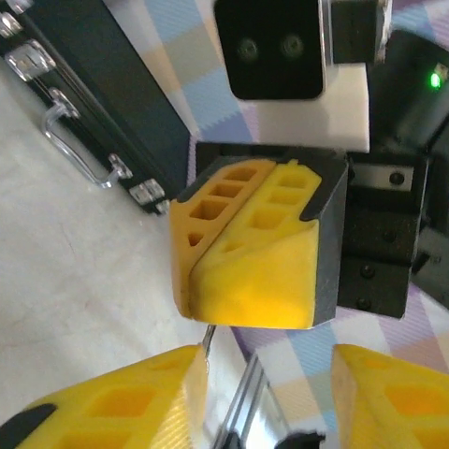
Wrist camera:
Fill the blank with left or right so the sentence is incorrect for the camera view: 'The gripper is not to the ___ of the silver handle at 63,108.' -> right
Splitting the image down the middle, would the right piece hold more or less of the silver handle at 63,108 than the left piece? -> less
